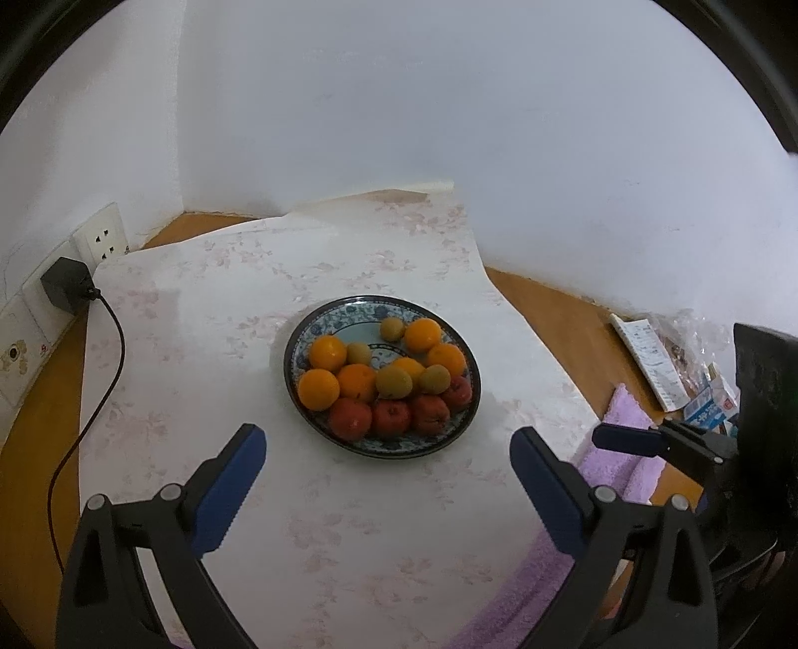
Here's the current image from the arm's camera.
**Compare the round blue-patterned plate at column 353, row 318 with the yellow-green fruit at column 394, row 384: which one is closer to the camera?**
The yellow-green fruit, it seems.

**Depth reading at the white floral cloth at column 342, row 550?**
17.6 centimeters from the camera.

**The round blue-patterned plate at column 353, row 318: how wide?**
Close to 17.6 centimeters.

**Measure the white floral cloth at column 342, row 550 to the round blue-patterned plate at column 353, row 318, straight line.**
About 21.8 centimeters apart.

